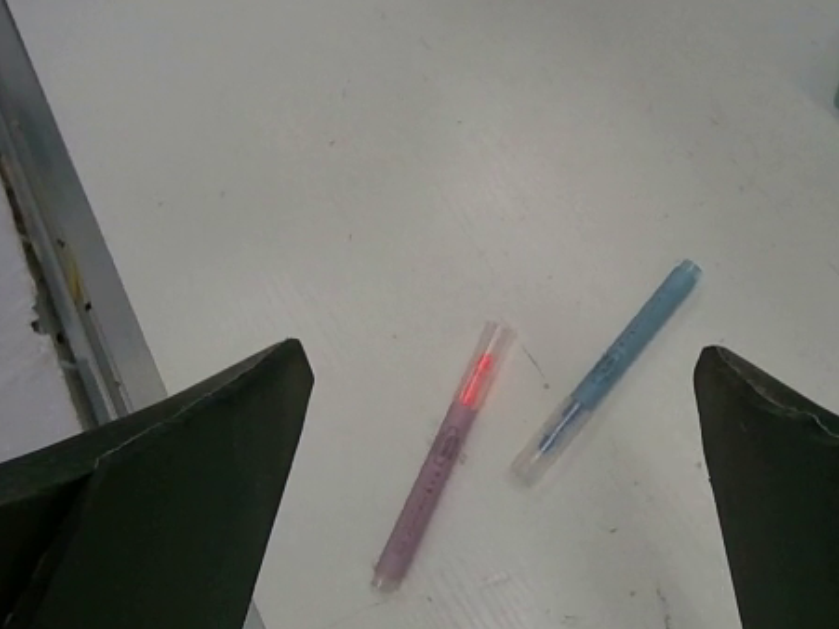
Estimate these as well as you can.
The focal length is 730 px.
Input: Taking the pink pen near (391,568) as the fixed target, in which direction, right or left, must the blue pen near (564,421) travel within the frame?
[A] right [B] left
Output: B
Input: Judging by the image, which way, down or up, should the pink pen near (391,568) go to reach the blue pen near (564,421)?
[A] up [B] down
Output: A
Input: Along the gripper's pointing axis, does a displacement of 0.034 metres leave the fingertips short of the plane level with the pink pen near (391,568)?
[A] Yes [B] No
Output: B
